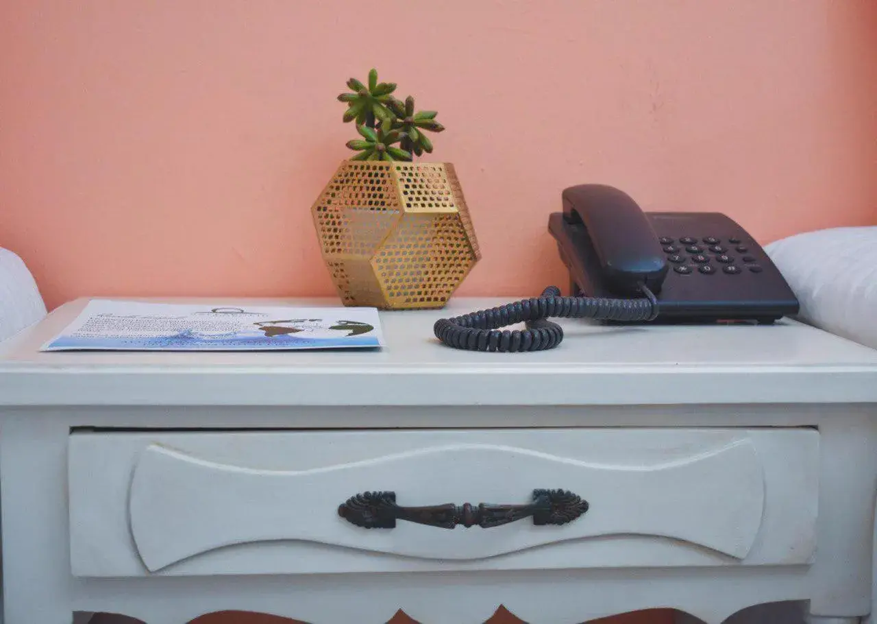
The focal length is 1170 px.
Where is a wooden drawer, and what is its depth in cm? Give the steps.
Position in the image: (421, 470)
Edges: (74, 502), (816, 497)
Apparent size = sqrt((816 - 74)^2 + (502 - 497)^2) = 742 px
Actual size: about 44.4 cm
Depth = focal length * actual size / apparent size = 1170 * 44.4 / 742 = 70.0 cm
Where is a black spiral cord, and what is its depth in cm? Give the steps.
Position in the image: (537, 321)
Edges: (437, 337), (656, 302)
Apparent size = sqrt((656 - 437)^2 + (337 - 302)^2) = 222 px
Actual size: about 14.6 cm
Depth = focal length * actual size / apparent size = 1170 * 14.6 / 222 = 76.9 cm
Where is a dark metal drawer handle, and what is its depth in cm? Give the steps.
Position in the image: (464, 513)
Edges: (338, 513), (586, 509)
Apparent size = sqrt((586 - 338)^2 + (513 - 509)^2) = 248 px
Actual size: about 14.7 cm
Depth = focal length * actual size / apparent size = 1170 * 14.7 / 248 = 69.4 cm
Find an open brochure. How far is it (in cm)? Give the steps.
Position in the image: (216, 328)
Edges: (40, 350), (379, 328)
Apparent size = sqrt((379 - 40)^2 + (350 - 328)^2) = 340 px
Actual size: about 22.2 cm
Depth = focal length * actual size / apparent size = 1170 * 22.2 / 340 = 76.4 cm
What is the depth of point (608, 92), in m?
0.99
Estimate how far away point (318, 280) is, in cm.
100.3
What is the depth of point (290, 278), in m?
1.00
